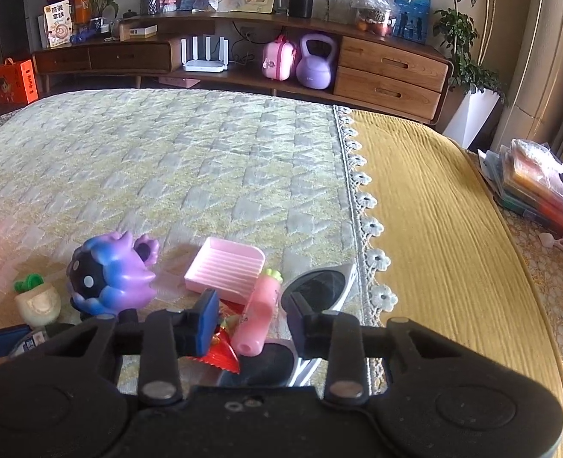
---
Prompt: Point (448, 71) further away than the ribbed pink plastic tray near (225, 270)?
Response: yep

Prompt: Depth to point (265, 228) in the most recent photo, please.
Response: The camera is 24 cm from point (265, 228) in the most recent photo.

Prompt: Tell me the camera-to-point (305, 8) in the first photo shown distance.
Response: 134 cm, roughly.

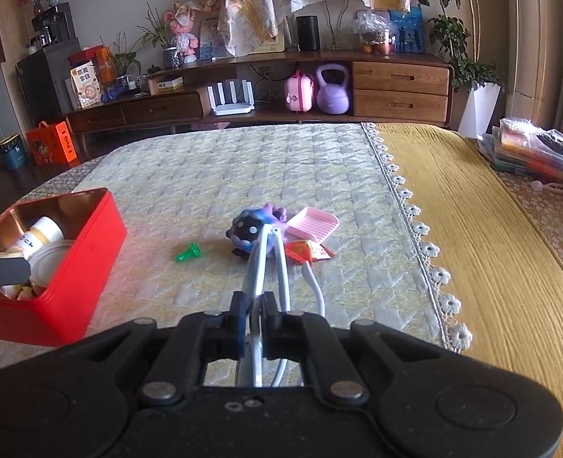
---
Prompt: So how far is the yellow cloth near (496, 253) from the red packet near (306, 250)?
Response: Roughly 21 cm in a straight line.

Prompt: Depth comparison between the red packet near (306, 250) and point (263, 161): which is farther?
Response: It's point (263, 161).

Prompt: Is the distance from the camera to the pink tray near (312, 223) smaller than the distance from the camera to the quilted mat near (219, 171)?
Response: yep

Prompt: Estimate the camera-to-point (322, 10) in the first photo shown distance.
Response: Approximately 139 cm.

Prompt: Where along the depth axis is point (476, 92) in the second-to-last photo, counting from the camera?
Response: I'd say 117 cm.

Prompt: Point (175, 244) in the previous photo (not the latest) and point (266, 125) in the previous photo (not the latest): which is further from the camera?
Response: Point (266, 125) in the previous photo (not the latest) lies farther out.

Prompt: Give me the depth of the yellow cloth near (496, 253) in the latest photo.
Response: Its depth is about 28 cm.

